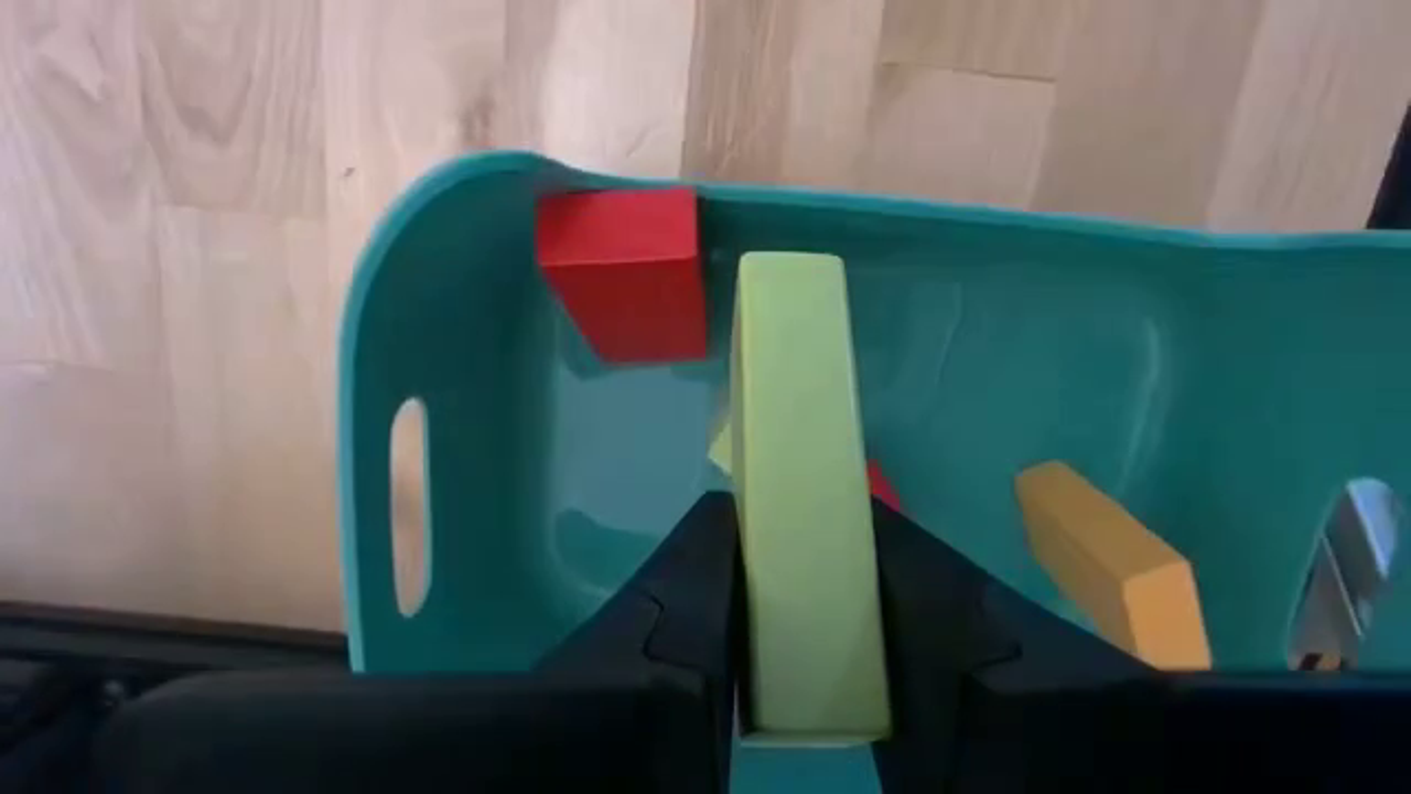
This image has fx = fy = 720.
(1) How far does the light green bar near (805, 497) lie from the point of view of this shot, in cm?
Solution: Around 8.5 cm.
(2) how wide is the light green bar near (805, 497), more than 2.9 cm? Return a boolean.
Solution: false
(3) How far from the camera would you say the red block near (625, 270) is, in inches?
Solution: Approximately 5.3 in.
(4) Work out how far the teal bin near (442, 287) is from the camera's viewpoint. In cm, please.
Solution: The camera is 13.9 cm from the teal bin near (442, 287).
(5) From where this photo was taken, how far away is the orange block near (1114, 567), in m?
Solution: Estimated at 0.153 m.
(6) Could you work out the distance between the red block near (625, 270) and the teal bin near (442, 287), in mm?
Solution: They're about 37 mm apart.
